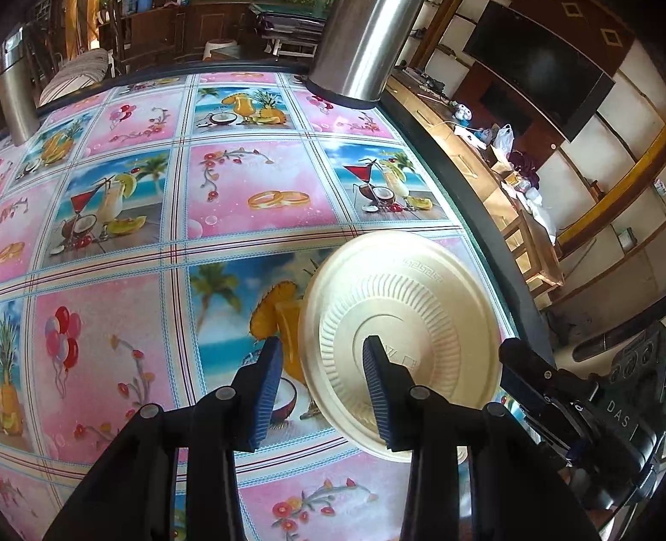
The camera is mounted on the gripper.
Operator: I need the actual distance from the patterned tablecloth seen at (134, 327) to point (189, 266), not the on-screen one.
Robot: approximately 58 mm
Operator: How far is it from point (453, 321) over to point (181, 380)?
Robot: approximately 195 mm
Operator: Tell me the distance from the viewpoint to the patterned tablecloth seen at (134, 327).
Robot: approximately 131 mm
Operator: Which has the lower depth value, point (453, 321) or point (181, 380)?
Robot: point (181, 380)
